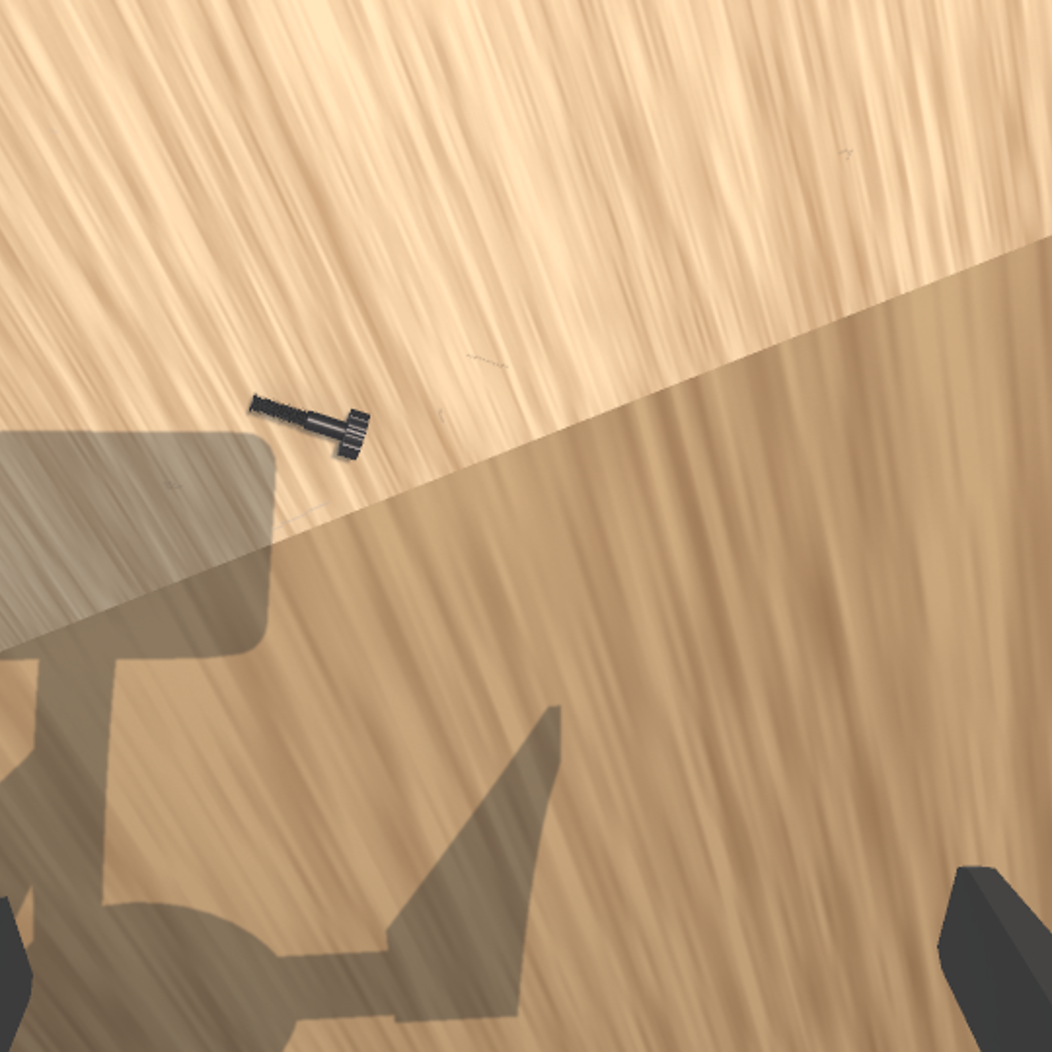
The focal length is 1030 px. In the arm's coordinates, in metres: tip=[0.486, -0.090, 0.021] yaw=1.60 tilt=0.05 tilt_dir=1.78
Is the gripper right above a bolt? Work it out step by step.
Bolt: pixel (320, 423)
Going straight down, the gripper lands at: (440, 497)
Gap right in the picture ≈ -0.023 m
Gap up in the picture ≈ 0.021 m
Picture right, in the arm's axes = (cos(yaw), sin(yaw)) = (cos(1.60), sin(1.60)) = (-0.029, 1.000)
Picture up, in the arm's axes = (-sin(yaw), cos(yaw)) = (-1.000, -0.029)
Move = gap right × picture right + gap up × picture up = -0.023 × (-0.029, 1.000) + 0.021 × (-1.000, -0.029) = (-0.020, -0.024) m
Goal = tip + move = (0.486, -0.090) + (-0.020, -0.024) = (0.466, -0.114) m
Distance to move = √((-0.020)² + (-0.024)²) = 0.031 m
Lined up (within 0.02 m)? 0.031 ≥ 0.02, so no
